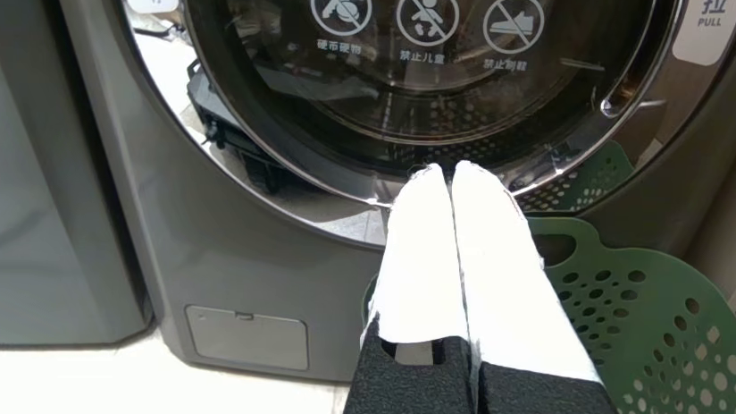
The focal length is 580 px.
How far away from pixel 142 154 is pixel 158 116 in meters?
0.059

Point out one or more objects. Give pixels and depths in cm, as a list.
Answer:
- basket (676, 366): 65.7 cm

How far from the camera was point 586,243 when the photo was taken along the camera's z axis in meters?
0.621

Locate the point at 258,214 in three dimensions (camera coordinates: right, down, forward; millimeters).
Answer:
(-121, 7, 644)

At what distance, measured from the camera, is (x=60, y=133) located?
0.656 meters

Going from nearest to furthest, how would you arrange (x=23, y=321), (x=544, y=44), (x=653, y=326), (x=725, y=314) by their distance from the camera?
(x=544, y=44) → (x=725, y=314) → (x=653, y=326) → (x=23, y=321)

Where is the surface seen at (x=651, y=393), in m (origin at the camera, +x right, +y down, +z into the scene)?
(0.349, 0.231, 0.699)

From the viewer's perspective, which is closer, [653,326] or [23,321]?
[653,326]

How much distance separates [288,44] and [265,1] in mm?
41

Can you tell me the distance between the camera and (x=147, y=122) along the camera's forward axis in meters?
0.593

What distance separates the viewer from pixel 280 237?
66.1cm

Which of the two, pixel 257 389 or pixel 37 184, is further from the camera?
pixel 257 389

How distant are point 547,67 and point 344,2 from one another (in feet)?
0.624

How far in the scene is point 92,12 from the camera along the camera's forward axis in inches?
20.86

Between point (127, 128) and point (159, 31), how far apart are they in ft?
0.421

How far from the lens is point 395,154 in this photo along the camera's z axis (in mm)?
583

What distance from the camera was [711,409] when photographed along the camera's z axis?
598mm

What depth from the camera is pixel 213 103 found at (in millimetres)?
559
